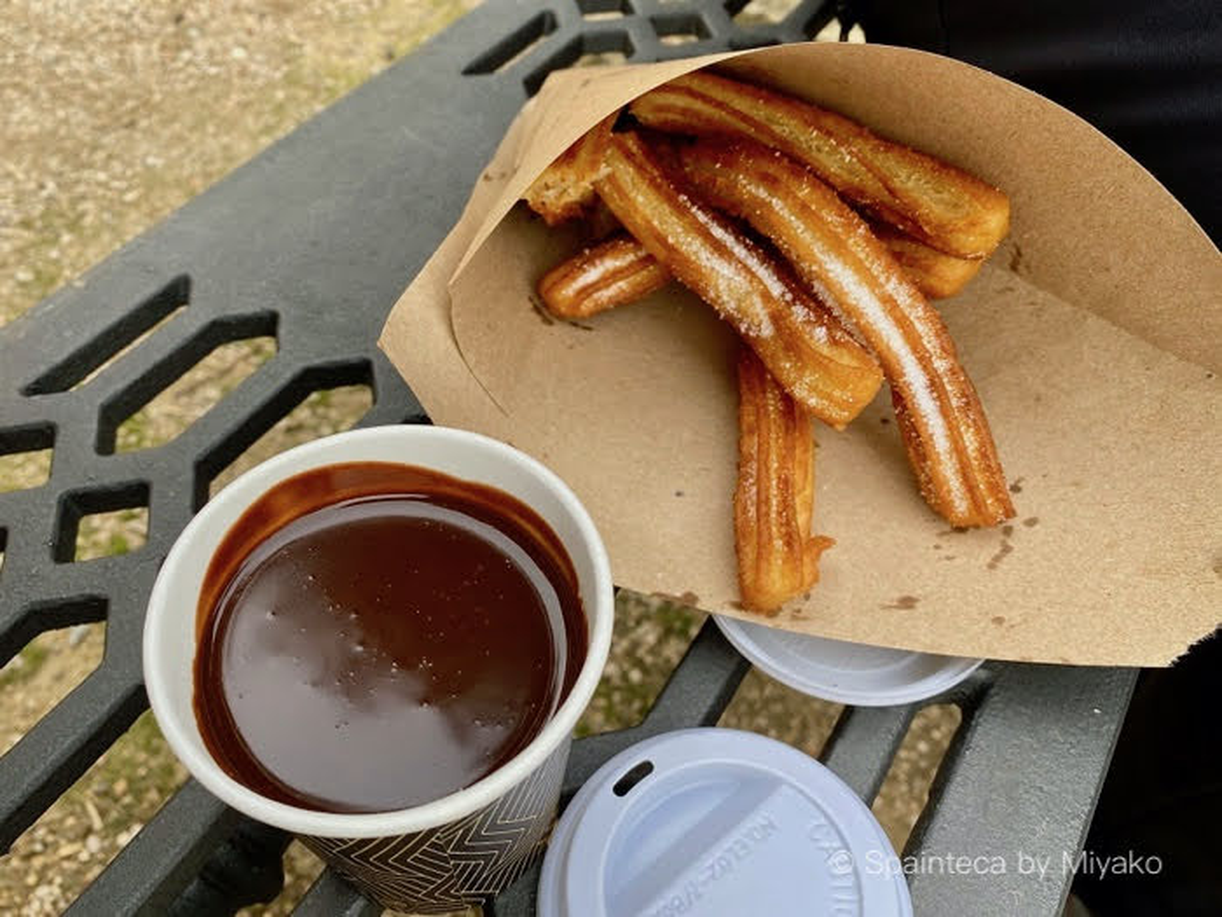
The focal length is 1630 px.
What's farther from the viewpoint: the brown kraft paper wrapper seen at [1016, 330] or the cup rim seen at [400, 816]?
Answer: The brown kraft paper wrapper.
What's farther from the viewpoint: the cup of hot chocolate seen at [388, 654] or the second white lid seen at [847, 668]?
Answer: The second white lid.
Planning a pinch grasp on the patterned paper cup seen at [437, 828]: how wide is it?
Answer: 8.5 centimetres.
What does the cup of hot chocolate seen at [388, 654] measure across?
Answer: 8.8 centimetres.
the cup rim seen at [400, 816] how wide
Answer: 8.1 centimetres.
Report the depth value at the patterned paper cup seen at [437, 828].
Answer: 29.0 centimetres.
